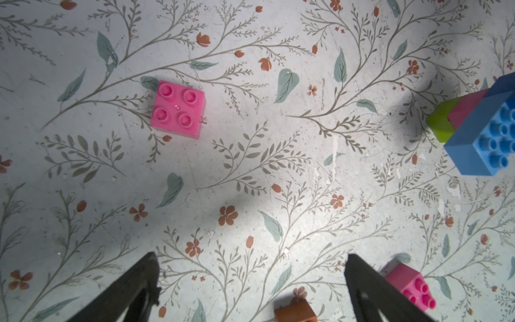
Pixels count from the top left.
**If a person described the pink brick seen at column 179, row 104 as being to the left of the lime green brick seen at column 438, row 123 here, did they get it right?**
Yes

**If the camera were level and pointing due south, would the pink brick seen at column 179, row 104 be toward the east or west?**
East

